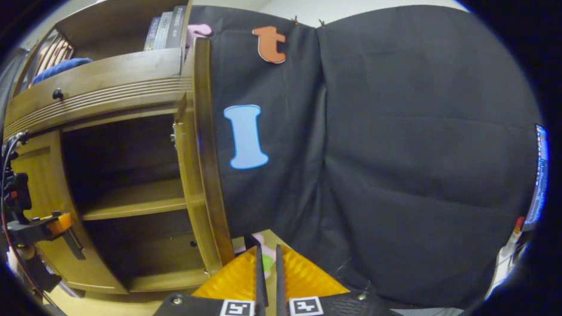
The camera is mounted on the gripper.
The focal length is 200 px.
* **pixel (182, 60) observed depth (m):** 0.313
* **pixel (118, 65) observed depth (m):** 0.234
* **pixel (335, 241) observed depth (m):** 1.077
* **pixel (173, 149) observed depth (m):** 0.570
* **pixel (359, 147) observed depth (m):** 0.853
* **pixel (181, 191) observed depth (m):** 0.432
